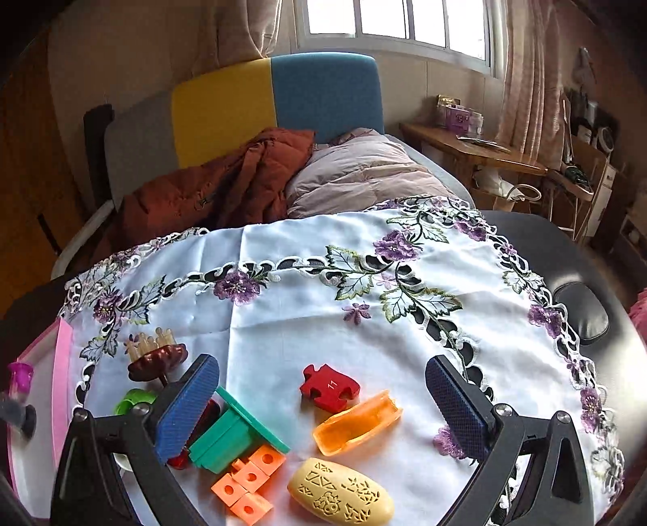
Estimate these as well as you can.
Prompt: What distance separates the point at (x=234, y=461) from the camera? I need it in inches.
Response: around 5.4 inches

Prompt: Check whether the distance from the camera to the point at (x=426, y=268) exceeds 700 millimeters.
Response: no

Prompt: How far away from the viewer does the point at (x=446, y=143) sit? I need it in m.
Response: around 0.678 meters

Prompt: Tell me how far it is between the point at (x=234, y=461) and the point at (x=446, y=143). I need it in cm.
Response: around 94.9 centimeters

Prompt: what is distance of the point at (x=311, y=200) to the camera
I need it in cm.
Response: around 49.7 centimeters

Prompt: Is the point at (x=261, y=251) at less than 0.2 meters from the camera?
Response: no

